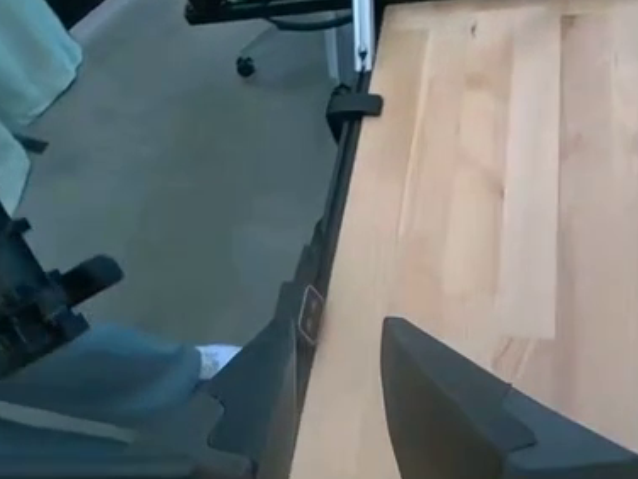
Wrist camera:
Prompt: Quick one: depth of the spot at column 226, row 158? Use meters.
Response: The depth is 1.809 m.

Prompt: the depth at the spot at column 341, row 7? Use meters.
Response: The camera is 0.705 m from the spot at column 341, row 7.

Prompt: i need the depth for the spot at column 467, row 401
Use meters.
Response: 0.072 m or so.

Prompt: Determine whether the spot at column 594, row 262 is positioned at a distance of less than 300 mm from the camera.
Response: No.

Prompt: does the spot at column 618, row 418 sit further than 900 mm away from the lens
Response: No.

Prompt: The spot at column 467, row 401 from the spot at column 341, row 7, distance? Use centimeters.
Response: I get 70.8 cm.

